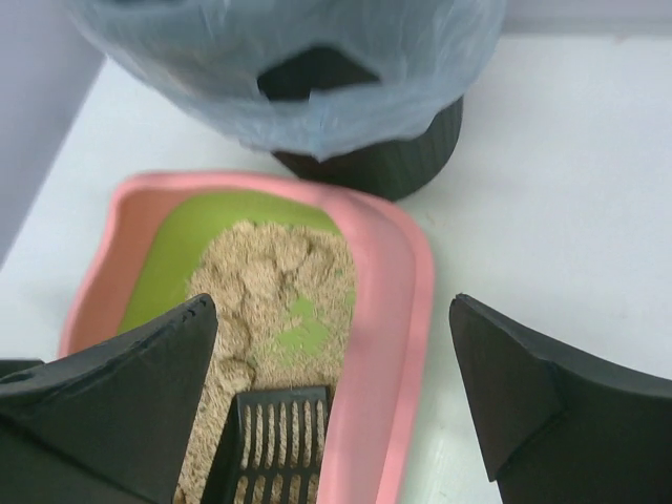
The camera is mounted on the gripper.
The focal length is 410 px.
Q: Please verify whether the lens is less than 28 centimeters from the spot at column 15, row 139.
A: No
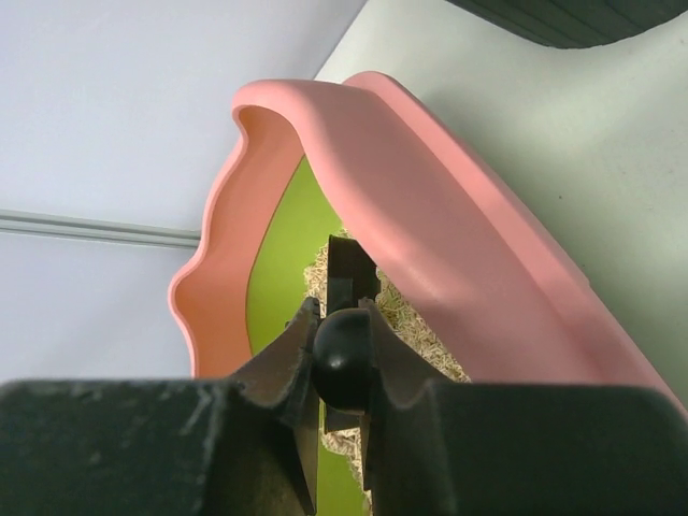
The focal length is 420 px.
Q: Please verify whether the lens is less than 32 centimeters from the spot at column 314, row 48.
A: No
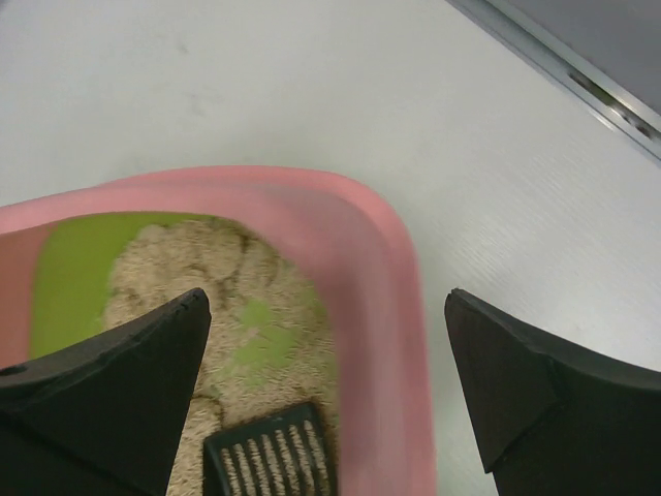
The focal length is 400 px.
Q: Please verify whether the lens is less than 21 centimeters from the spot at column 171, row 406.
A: Yes
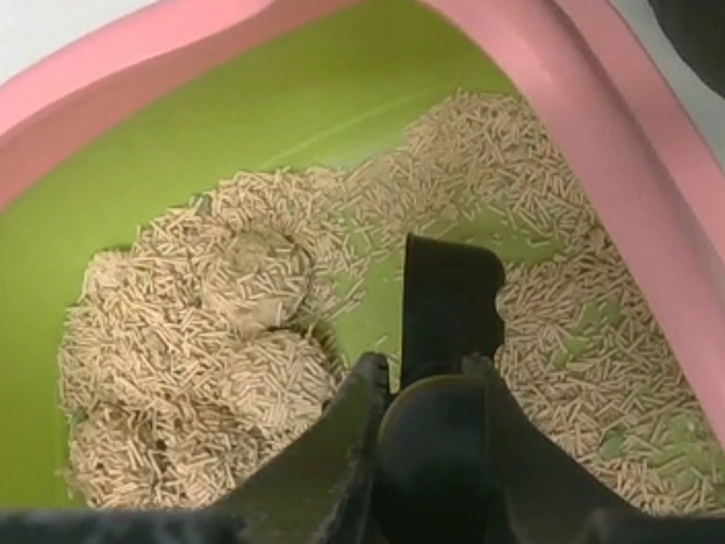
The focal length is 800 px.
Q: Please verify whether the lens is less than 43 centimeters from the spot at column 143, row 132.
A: Yes
